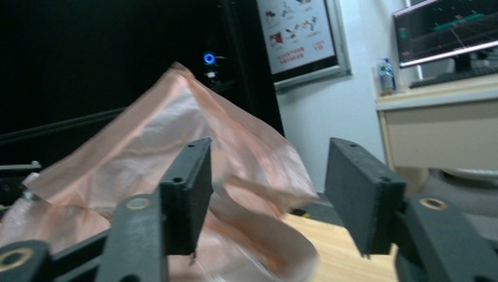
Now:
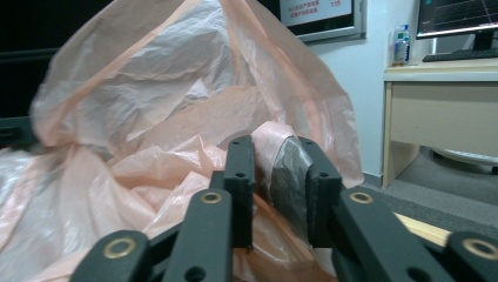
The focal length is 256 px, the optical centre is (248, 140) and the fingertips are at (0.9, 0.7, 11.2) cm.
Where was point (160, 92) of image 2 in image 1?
[155, 160]
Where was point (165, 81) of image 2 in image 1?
[158, 153]
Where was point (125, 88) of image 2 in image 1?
[129, 161]
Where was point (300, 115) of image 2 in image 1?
[259, 168]
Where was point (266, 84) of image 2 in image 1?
[229, 148]
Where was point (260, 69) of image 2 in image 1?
[224, 138]
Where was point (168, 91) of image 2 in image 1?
[162, 158]
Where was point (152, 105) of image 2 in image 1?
[150, 170]
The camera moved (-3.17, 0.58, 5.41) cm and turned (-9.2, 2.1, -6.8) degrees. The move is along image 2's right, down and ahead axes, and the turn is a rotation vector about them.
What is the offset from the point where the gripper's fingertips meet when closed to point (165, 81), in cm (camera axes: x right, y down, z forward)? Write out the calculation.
Match in image 1: (158, 153)
Lens distortion: small
Without the rotation = (158, 153) rotated by (9.2, -2.1, 6.8) degrees = (148, 100)
Disparity in y = 100 - 81 = 19 px
Pixels from centre = 100 - 140 = -40 px
Depth = (focal length * move down - pixels from centre * move ahead) / disparity = (256 * 0.58 - (-40) * 5.41) / 19 = (148.48 - (-216.4)) / 19 = 364.88 / 19 = 19.2 cm
Right of the camera = (x - centre x) * depth / focal length = (165 - 248) * 19.2 / 256 = -6.2 cm
Down from the camera = (y - centre y) * depth / focal length = (81 - 140) * 19.2 / 256 = -4.4 cm
Offset = (right, down, depth) - fingertips = (-6.2, -4.4, 19.2) - (0.9, 0.7, 11.2) = (-7.1, -5.1, 8.0) cm
Is that point where the fingertips would close? no
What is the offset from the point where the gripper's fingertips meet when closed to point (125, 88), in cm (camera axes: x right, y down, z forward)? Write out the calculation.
Match in image 1: (129, 161)
Lens distortion: small
Without the rotation = (129, 161) rotated by (9.2, -2.1, 6.8) degrees = (118, 105)
Disparity in y = 105 - 88 = 17 px
Pixels from centre = 105 - 140 = -35 px
Depth = (focal length * move down - pixels from centre * move ahead) / disparity = (256 * 0.58 - (-35) * 5.41) / 17 = (148.48 - (-189.35)) / 17 = 337.83 / 17 = 19.9 cm
Right of the camera = (x - centre x) * depth / focal length = (125 - 248) * 19.9 / 256 = -9.6 cm
Down from the camera = (y - centre y) * depth / focal length = (88 - 140) * 19.9 / 256 = -4.0 cm
Offset = (right, down, depth) - fingertips = (-9.6, -4.0, 19.9) - (0.9, 0.7, 11.2) = (-10.5, -4.7, 8.7) cm
Is that point where the fingertips would close? no
